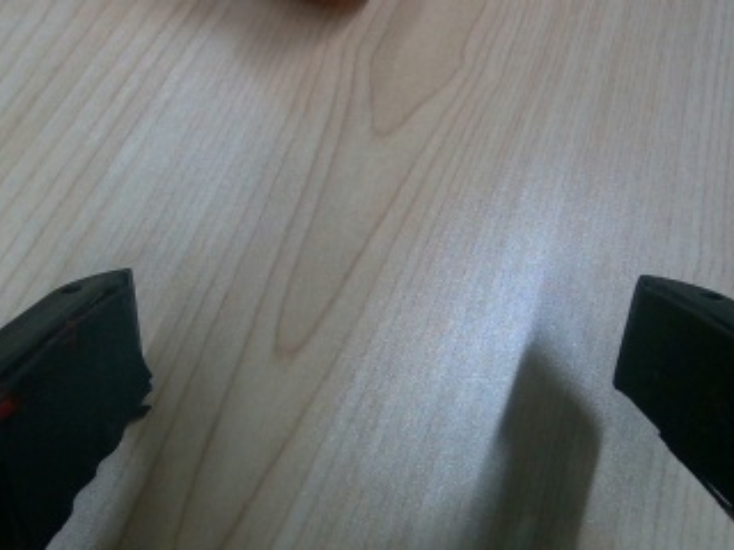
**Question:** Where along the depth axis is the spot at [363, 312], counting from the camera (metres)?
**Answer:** 0.106 metres

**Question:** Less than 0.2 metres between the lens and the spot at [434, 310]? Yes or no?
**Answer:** yes

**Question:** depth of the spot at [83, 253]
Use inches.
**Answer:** 4.0 inches

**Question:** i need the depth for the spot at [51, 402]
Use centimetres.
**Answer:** 5.9 centimetres

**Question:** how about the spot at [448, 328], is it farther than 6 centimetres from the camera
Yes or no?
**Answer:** yes

